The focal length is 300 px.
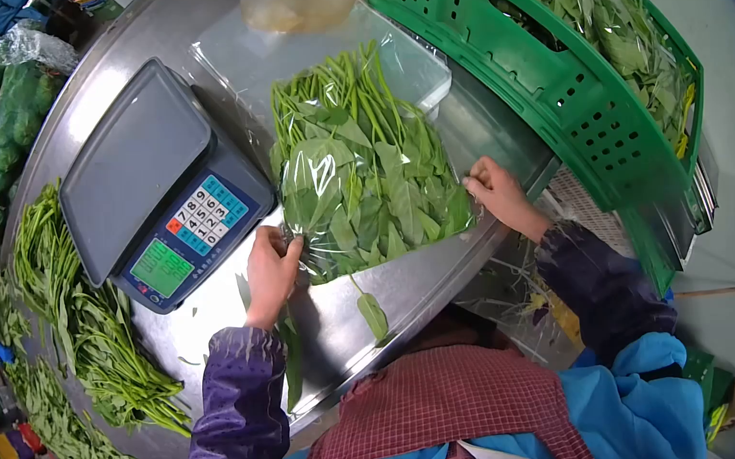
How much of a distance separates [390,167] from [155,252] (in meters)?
0.383

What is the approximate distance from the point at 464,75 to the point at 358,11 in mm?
239

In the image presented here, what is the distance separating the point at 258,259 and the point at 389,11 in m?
0.498

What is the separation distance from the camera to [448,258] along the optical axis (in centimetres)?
45.9

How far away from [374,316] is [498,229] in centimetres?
23.7

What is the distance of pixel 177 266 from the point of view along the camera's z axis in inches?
15.91

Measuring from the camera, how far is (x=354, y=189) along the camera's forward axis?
405 mm

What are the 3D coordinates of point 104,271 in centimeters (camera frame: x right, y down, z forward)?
(-41.1, 6.4, 32.4)

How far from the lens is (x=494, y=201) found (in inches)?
14.82

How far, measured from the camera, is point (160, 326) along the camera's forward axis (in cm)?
44.9

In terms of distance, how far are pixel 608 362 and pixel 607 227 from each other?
815mm

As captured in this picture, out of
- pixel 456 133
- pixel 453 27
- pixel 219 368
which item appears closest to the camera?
pixel 219 368

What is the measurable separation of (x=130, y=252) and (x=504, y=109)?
0.663 meters

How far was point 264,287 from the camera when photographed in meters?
0.354

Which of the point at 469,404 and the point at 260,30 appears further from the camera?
the point at 260,30

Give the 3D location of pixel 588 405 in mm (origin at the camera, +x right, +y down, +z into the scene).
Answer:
(197, 151, 170)

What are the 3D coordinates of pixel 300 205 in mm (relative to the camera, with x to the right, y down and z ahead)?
(-96, -34, 419)

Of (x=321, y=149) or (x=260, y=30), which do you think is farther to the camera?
(x=260, y=30)

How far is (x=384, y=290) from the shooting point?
1.499 ft

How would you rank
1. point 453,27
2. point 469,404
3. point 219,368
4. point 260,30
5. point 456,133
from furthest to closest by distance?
point 456,133 > point 260,30 > point 453,27 > point 219,368 > point 469,404

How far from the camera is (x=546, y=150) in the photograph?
0.441 metres

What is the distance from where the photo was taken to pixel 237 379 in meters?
0.282

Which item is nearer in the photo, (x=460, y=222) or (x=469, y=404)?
(x=469, y=404)
